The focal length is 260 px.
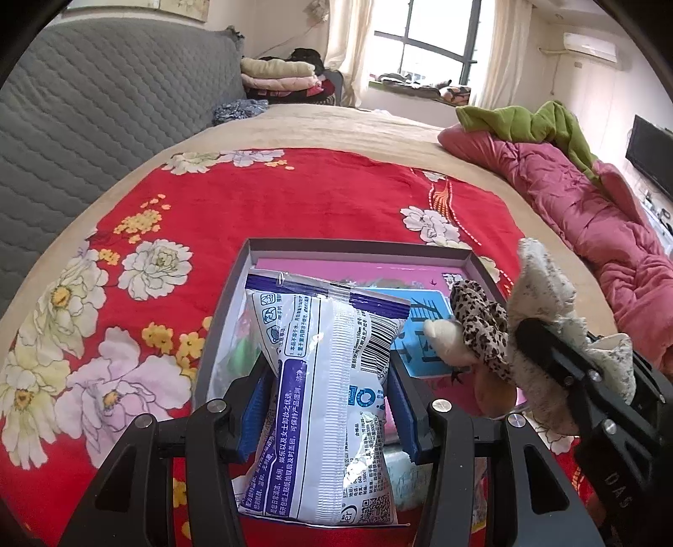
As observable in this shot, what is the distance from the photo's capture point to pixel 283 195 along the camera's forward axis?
0.417 m

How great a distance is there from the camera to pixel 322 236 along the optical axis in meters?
0.357

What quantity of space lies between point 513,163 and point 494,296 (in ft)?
2.561

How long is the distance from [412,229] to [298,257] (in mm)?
191

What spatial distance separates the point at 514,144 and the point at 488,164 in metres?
0.148

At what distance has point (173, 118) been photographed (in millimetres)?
660

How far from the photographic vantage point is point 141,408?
0.154 m

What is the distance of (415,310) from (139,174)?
0.706 metres

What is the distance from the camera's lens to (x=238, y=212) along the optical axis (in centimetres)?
37.3

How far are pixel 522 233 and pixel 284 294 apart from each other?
58.5 cm

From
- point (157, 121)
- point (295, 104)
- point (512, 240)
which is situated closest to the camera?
point (512, 240)

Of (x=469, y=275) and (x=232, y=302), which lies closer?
(x=232, y=302)

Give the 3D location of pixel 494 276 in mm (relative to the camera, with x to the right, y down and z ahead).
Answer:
(244, -18, 334)

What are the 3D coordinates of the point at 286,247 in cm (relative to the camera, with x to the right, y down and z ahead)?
(-5.6, -5.0, 31.2)

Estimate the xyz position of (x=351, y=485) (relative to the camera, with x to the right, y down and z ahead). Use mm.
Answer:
(6, 65, 68)

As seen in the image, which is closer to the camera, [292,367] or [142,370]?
[292,367]

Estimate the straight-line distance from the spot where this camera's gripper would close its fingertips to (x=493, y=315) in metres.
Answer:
0.161

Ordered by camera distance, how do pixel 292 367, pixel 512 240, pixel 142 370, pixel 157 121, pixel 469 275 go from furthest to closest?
pixel 157 121 → pixel 512 240 → pixel 469 275 → pixel 142 370 → pixel 292 367

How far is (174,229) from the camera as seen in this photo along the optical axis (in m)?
0.326

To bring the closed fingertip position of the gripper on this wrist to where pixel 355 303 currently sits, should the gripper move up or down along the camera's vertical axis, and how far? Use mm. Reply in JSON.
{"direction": "up", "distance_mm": 28}

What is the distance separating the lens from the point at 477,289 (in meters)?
0.217

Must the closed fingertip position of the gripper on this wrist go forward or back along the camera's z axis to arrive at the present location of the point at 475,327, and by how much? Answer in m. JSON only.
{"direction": "forward", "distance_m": 0.050}

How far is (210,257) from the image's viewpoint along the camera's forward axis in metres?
0.299

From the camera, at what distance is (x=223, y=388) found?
18.8cm

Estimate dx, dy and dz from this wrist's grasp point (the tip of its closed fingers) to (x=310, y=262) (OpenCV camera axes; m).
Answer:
(-0.026, -0.066, 0.187)

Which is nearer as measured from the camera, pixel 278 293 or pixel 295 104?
pixel 278 293

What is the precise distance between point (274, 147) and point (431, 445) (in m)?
0.735
